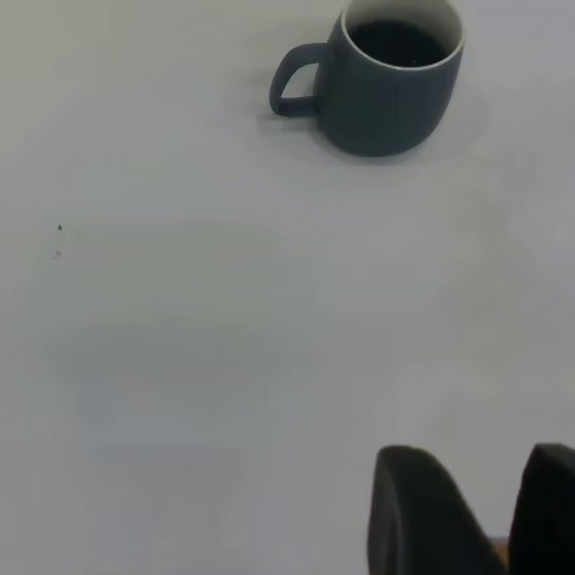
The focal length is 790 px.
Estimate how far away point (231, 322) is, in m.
0.514
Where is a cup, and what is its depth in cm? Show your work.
Location: (393, 85)
Opposite edges: (273, 78), (456, 78)
Size in pixels = 456 - 273 = 183 px
Physical size ≈ 11.9 cm
Depth = focal length · physical size / size in pixels = 790 · 11.9 / 183 = 51.4 cm
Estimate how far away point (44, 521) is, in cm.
45.9
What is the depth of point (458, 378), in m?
0.497
